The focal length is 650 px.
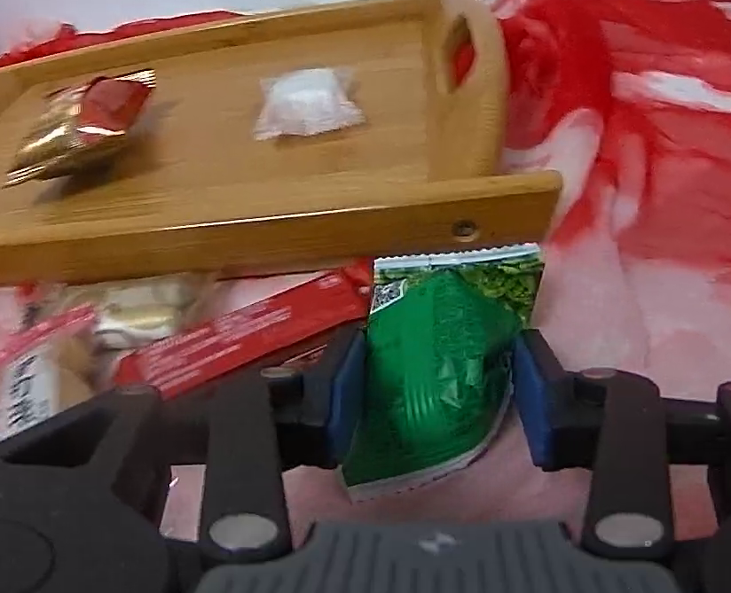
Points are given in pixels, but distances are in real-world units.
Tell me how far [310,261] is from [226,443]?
13.8 centimetres

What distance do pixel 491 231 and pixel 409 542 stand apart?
0.507ft

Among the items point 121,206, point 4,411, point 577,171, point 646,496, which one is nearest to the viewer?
point 646,496

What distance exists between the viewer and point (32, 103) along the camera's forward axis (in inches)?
15.89

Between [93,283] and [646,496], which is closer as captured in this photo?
[646,496]

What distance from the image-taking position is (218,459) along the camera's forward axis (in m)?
0.077

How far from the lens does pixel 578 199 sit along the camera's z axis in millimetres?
212

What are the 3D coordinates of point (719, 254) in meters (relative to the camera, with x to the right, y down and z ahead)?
(0.114, -0.010, 0.194)

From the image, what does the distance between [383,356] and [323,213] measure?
0.078 m

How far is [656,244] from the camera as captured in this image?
20.2 cm

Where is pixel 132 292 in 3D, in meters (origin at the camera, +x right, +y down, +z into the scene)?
(-0.076, 0.001, 0.209)

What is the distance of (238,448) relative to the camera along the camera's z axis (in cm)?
8.0

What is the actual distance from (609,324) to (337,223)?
0.087 m

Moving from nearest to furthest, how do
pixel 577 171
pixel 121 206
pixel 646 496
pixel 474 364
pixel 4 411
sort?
1. pixel 646 496
2. pixel 474 364
3. pixel 4 411
4. pixel 577 171
5. pixel 121 206

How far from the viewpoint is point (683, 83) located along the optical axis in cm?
29.4

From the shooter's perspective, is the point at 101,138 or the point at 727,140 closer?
the point at 727,140

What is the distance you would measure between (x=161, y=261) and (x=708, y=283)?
0.178 meters

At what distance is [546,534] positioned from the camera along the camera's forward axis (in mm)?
60

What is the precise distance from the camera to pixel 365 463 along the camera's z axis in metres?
0.136

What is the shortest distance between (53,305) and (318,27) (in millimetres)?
268

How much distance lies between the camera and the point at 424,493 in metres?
0.138

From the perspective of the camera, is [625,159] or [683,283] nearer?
[683,283]

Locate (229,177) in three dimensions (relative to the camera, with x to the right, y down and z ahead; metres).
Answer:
(-0.057, -0.048, 0.267)
